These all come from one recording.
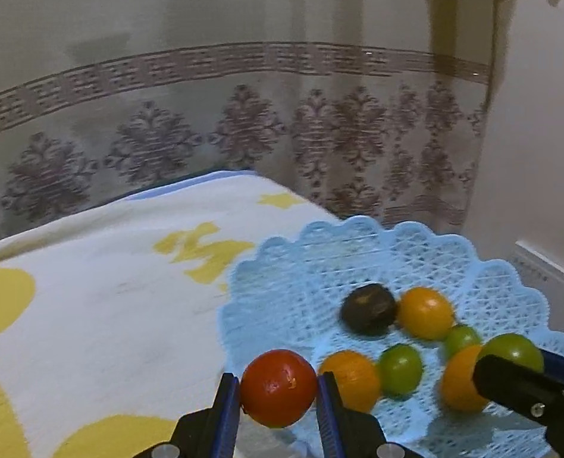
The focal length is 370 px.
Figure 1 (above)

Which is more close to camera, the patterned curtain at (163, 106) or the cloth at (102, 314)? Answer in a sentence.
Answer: The cloth is nearer.
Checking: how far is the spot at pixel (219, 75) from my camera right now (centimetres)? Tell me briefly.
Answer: Close to 50.9 cm.
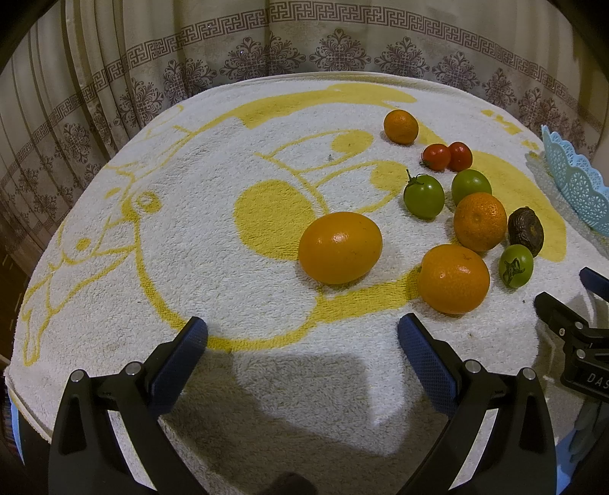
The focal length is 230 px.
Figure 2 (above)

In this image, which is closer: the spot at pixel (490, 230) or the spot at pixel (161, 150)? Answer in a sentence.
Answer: That would be the spot at pixel (490, 230).
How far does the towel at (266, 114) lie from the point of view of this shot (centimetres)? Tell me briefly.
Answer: 25.5 cm from the camera.
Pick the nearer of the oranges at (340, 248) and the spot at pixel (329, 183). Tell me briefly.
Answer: Looks like the oranges at (340, 248).
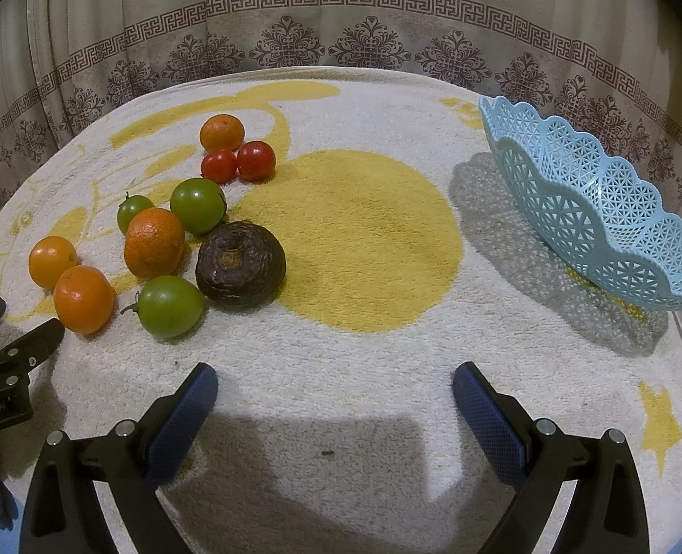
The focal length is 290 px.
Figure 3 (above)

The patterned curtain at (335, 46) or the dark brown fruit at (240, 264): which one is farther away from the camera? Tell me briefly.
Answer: Farther: the patterned curtain
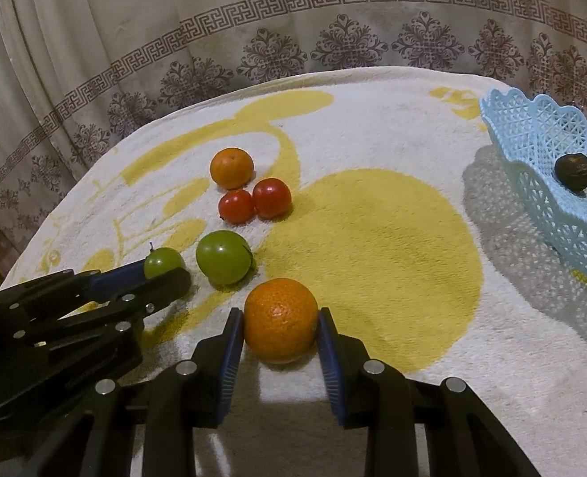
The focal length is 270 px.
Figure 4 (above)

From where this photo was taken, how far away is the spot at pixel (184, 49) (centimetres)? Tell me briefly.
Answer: 44.0 cm.
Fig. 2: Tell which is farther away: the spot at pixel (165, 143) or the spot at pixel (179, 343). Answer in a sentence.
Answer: That would be the spot at pixel (165, 143).
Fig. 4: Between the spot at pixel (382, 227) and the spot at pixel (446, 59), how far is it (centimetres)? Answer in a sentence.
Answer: I'd say 47.9 cm.
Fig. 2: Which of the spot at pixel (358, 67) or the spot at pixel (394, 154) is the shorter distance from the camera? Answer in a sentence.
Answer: The spot at pixel (394, 154) is in front.
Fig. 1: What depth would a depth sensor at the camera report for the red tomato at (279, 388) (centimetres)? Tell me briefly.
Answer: 11.0 cm or so.
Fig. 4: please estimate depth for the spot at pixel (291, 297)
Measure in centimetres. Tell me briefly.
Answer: Maybe 11.0 cm.
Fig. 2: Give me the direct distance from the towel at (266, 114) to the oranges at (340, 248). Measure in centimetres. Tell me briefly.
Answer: Roughly 23.5 cm.
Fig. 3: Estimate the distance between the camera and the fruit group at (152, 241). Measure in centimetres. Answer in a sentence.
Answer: The camera is 11.8 cm from the fruit group at (152, 241).
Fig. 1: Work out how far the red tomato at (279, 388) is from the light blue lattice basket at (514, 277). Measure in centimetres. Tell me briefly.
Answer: Straight line: 21.1 cm.
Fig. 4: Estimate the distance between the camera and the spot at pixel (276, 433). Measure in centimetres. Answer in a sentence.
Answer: Its depth is about 10.3 cm.
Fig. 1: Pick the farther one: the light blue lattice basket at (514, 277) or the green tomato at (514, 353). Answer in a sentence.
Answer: It would be the light blue lattice basket.
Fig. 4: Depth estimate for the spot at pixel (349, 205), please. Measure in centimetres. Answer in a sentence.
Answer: That's 19.3 cm.
